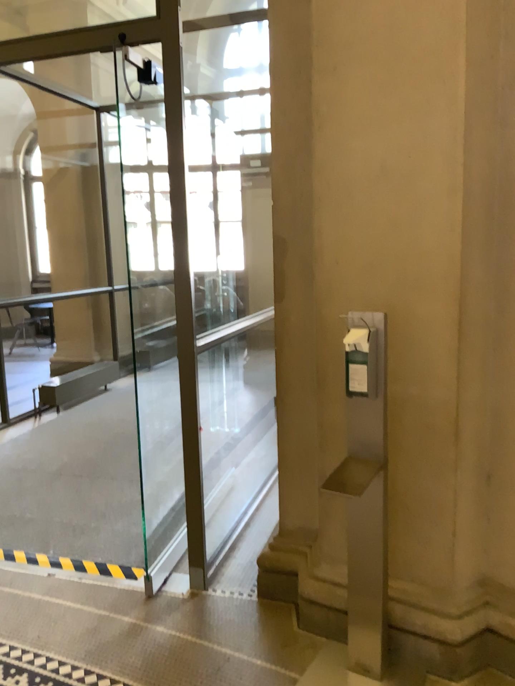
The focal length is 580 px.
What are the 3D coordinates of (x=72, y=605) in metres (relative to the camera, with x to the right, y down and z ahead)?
(-0.84, 1.19, 2.59)

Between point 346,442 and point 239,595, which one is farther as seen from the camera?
point 239,595

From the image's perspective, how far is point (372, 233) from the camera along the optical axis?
6.82ft

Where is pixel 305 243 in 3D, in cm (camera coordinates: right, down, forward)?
(20, -40, 238)

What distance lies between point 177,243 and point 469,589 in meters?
1.81

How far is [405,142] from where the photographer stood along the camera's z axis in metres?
1.97

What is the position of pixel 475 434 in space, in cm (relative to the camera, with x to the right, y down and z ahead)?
(79, 34, 209)

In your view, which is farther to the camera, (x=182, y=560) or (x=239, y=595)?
(x=182, y=560)

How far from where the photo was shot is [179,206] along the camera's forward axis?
2432 millimetres

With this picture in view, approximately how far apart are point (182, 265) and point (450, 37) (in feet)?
4.33

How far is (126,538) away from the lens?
3.18 meters

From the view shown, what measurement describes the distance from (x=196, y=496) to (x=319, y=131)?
1.64 meters

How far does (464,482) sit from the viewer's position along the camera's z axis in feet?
6.88

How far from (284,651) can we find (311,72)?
87.9 inches

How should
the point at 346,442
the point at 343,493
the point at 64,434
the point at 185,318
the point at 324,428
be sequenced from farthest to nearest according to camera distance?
the point at 64,434 → the point at 185,318 → the point at 324,428 → the point at 346,442 → the point at 343,493

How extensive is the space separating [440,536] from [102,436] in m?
3.39

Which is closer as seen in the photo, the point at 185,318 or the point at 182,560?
the point at 185,318

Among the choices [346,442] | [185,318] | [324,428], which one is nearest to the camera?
[346,442]

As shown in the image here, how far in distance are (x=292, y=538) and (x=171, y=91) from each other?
2.02m

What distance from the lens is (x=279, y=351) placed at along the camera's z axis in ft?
8.31

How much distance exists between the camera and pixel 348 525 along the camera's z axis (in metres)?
2.03

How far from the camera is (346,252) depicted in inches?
84.4

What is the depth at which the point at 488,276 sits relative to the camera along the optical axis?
2.02 metres
